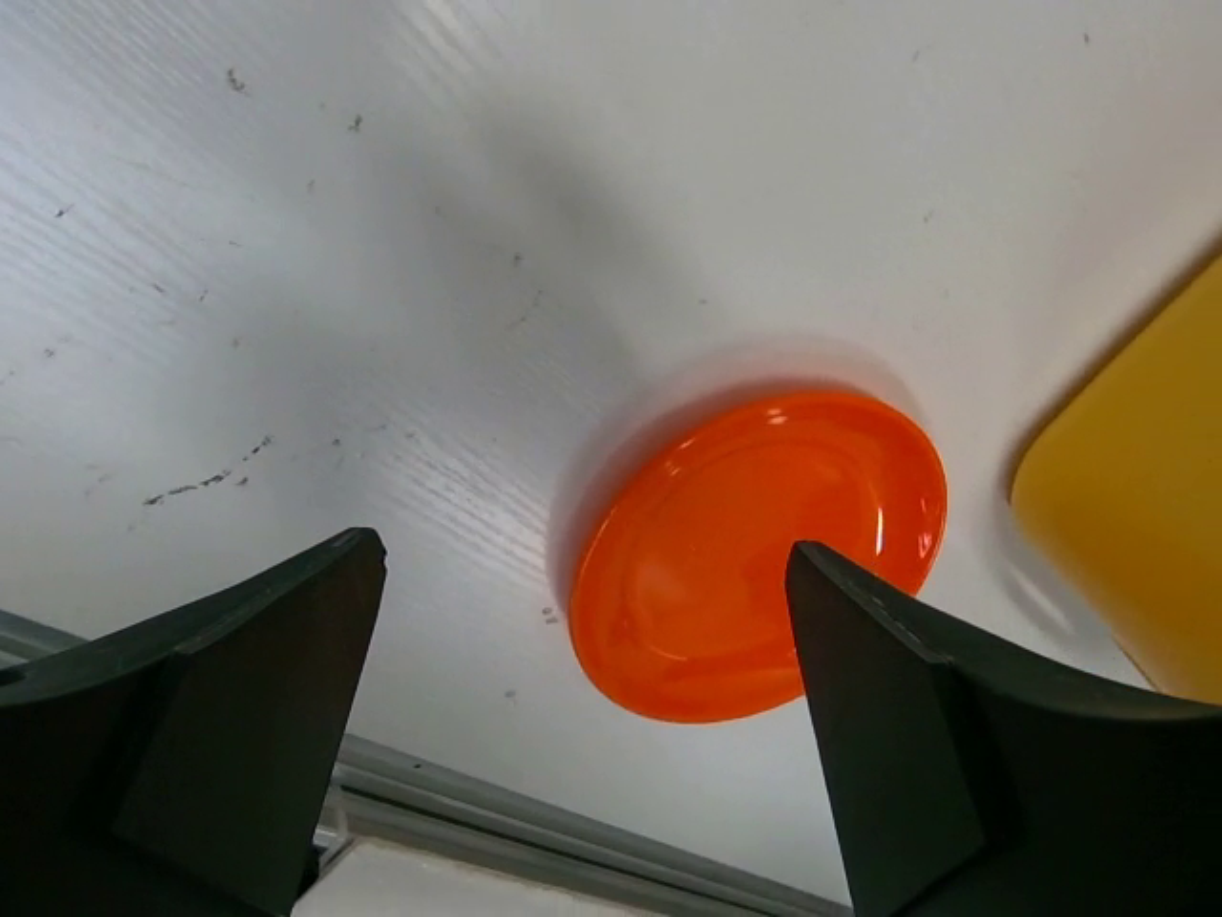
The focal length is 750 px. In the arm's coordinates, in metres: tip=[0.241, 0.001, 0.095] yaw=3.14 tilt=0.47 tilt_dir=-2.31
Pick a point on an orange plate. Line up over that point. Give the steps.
Orange plate: pixel (676, 610)
Going straight down, the gripper lands at: (498, 378)
Error right in the picture ≈ 0.060 m
Error up in the picture ≈ -0.103 m
Picture right, in the arm's axes = (cos(yaw), sin(yaw)) = (cos(3.14), sin(3.14)) = (-1.000, 0.002)
Picture up, in the arm's axes = (-sin(yaw), cos(yaw)) = (-0.002, -1.000)
Move = error right × picture right + error up × picture up = 0.060 × (-1.000, 0.002) + (-0.103) × (-0.002, -1.000) = (-0.060, 0.103) m
Goal = tip + move = (0.241, 0.001) + (-0.060, 0.103) = (0.181, 0.104) m
Length of the move = √((-0.060)² + 0.103²) = 0.119 m
Lined up before the move (within 0.02 m)? 0.119 ≥ 0.02, so no
